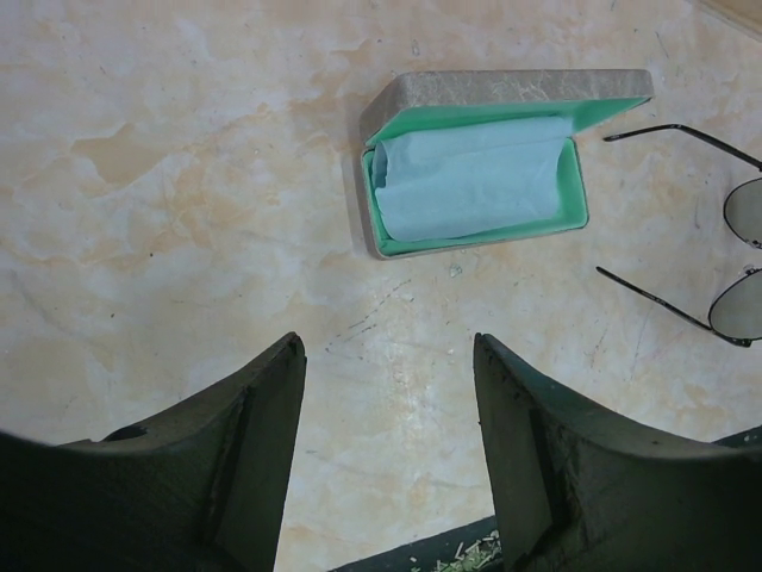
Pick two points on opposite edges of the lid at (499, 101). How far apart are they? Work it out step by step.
Real size: about 16.2 cm
Opposite edges: (363, 111), (653, 90)
Size in the image = sqrt((653 - 363)^2 + (111 - 90)^2) = 291 px
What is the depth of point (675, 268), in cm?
37.4
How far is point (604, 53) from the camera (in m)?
0.36
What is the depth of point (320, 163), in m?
0.27
